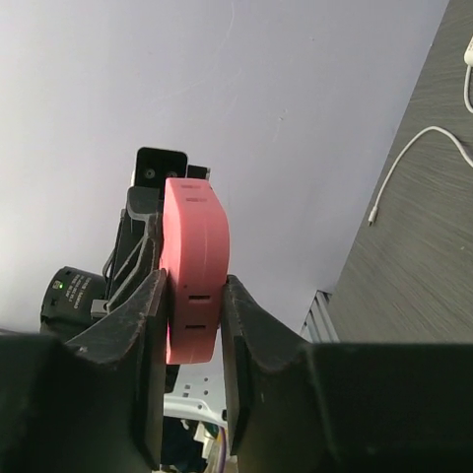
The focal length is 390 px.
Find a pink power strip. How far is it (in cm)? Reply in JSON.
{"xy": [195, 253], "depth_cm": 12.1}
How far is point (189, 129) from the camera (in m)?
0.680
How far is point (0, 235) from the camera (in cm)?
78.2
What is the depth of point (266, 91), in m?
0.649
